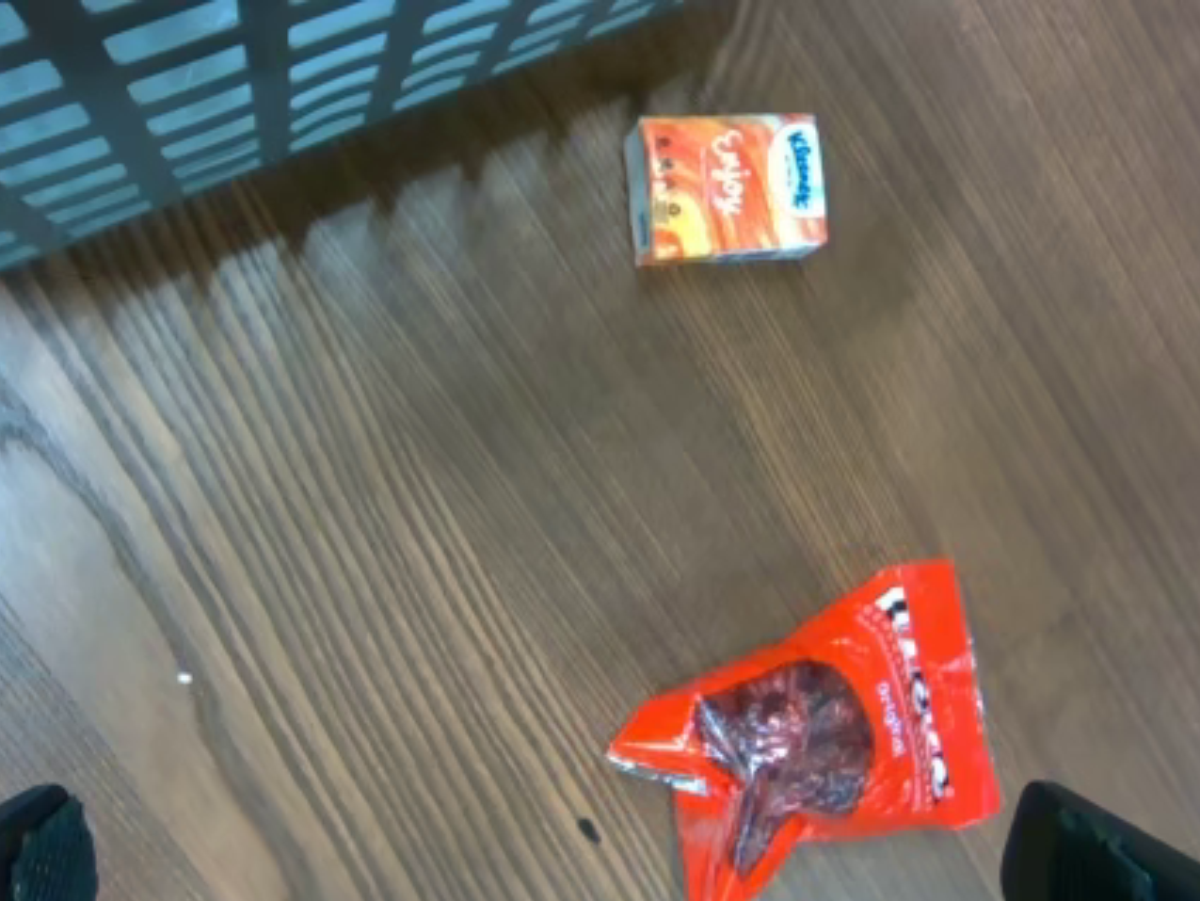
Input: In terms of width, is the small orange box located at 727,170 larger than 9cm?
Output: No.
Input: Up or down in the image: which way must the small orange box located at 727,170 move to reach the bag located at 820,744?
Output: Down.
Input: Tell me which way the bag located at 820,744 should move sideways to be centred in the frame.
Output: Left.
